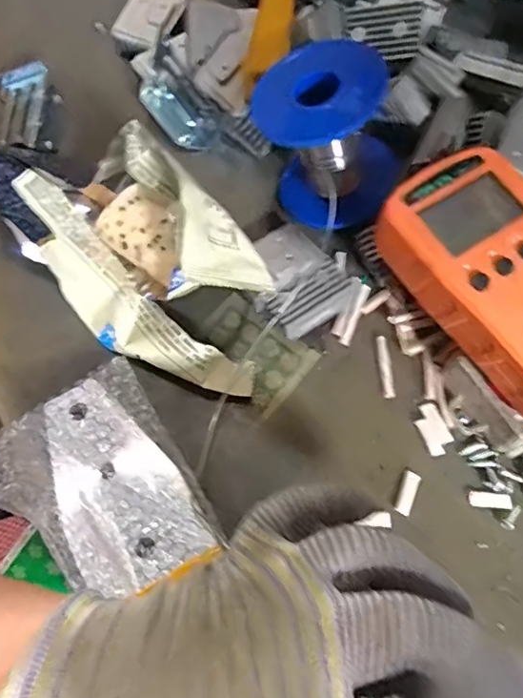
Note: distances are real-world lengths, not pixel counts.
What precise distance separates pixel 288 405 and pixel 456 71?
0.218 meters

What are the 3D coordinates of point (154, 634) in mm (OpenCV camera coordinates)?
(-35, 94, 177)

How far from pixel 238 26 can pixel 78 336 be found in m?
0.210

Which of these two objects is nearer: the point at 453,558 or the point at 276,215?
the point at 453,558

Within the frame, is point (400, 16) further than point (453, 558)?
Yes

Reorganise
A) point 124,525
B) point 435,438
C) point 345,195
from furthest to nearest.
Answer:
point 345,195, point 435,438, point 124,525

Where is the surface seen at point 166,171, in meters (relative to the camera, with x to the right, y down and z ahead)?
(-0.049, -0.090, 0.291)

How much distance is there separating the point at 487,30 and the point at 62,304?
0.315 metres

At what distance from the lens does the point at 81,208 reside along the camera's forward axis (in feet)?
1.050

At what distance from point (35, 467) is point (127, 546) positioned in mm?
57

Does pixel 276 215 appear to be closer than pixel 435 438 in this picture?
No

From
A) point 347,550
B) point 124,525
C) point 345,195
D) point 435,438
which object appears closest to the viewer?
point 347,550

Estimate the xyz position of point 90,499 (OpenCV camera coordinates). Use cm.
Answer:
(-7.9, 7.0, 25.4)

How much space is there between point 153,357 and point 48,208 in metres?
0.096

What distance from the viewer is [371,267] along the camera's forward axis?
1.017 ft

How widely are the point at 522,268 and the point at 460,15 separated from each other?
214 mm

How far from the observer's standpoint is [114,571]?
0.788ft

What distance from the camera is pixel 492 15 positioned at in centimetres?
36.8

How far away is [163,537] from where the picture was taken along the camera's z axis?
9.75 inches

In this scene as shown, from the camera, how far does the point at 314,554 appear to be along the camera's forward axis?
0.611ft

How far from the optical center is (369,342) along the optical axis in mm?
306

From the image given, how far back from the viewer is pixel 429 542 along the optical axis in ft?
0.890

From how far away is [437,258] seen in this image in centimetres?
25.0
